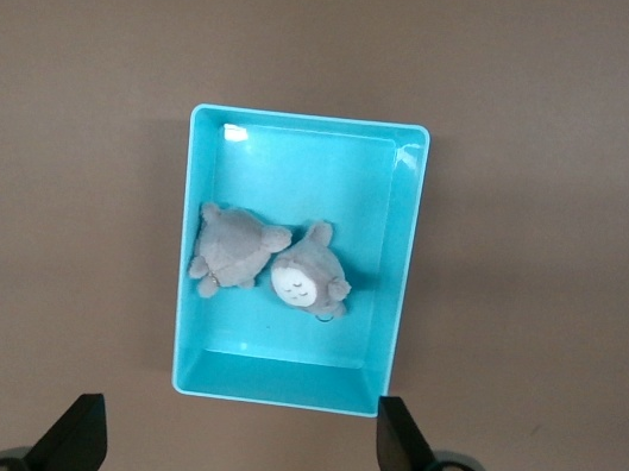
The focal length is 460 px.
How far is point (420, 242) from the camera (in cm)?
58.3
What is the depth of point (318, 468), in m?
0.652
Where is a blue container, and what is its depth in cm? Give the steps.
Position in the image: (400, 257)
Endpoints: (181, 247), (406, 272)
Size in the image = √((406 − 181)² + (272 − 247)²) = 226 px
True size ≈ 24.6 cm
Depth = focal length × true size ÷ size in the image = 460 × 24.6 ÷ 226 = 50.1 cm
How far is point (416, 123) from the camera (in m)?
0.556
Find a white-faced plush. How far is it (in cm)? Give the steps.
Position in the image: (308, 281)
Endpoints: (297, 242), (320, 316)
Size in the image = √((320 − 297)² + (316 − 242)²) = 77 px
True size ≈ 9.4 cm
Depth = focal length × true size ÷ size in the image = 460 × 9.4 ÷ 77 = 56.2 cm
